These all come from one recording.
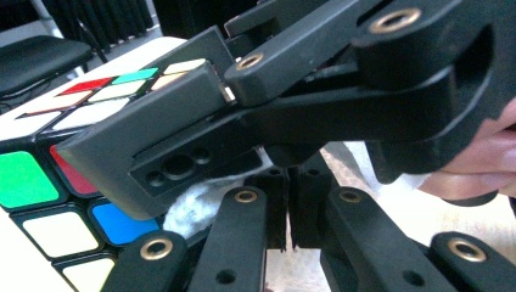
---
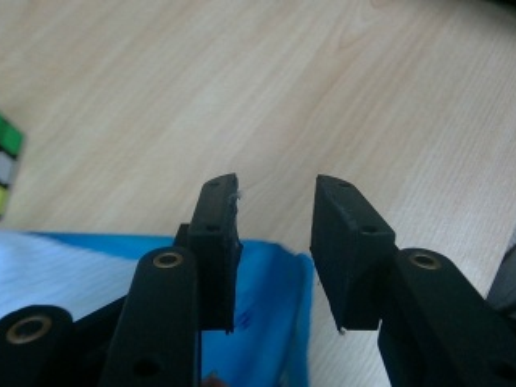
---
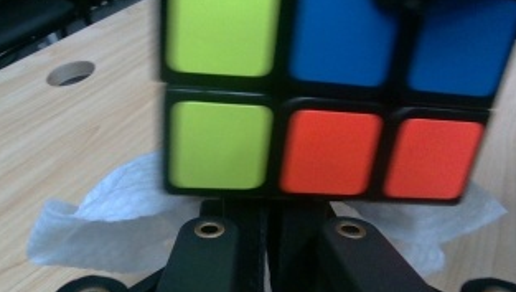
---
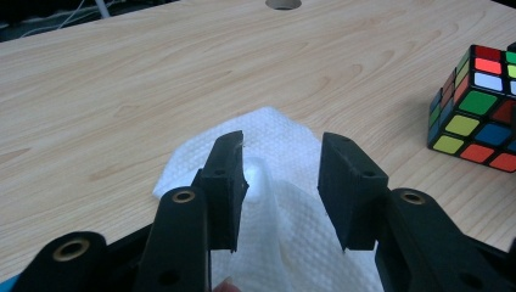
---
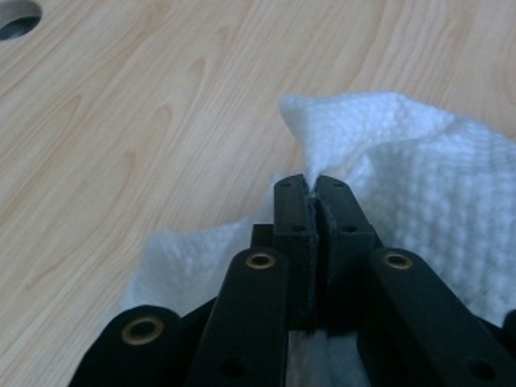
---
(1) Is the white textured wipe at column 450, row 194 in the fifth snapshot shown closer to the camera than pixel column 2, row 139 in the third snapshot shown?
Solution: Yes.
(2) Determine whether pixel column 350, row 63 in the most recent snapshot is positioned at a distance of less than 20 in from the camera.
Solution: Yes.
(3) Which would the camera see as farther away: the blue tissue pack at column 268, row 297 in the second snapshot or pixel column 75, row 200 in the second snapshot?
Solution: Pixel column 75, row 200 in the second snapshot.
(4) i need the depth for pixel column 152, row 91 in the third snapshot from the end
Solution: 12.6 in.
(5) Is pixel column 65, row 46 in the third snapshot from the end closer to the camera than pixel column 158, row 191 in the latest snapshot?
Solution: No.
